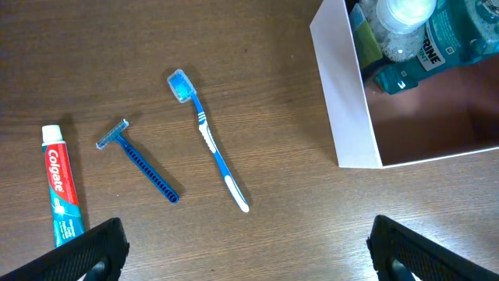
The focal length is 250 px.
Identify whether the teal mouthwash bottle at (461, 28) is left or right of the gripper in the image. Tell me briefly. I'd say right.
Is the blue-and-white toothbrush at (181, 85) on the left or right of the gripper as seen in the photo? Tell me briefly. Going by the photo, left.
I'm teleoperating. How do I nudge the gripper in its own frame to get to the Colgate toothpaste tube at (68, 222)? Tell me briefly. Shift 8.0 inches left, 5.3 inches down and 5.6 inches forward.
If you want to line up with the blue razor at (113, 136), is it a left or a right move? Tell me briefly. left
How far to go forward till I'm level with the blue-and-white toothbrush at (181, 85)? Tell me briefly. It's 9.1 inches.
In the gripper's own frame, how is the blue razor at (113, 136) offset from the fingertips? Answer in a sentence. Move the gripper 6.3 inches left, 2.1 inches down and 7.8 inches forward.
